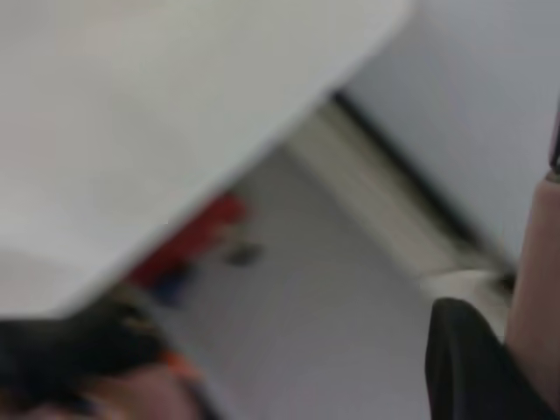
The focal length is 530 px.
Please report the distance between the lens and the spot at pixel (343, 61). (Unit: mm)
Close to 689 mm.
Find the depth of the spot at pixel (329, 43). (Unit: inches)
Approximately 24.5 in.
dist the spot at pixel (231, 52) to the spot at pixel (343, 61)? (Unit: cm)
Somewhere around 23.5 cm.
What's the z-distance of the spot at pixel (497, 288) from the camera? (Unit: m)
Roughly 1.111 m from the viewpoint.
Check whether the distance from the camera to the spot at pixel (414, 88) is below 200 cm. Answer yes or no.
Yes.
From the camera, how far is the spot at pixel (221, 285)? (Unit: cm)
About 156.7 cm from the camera.
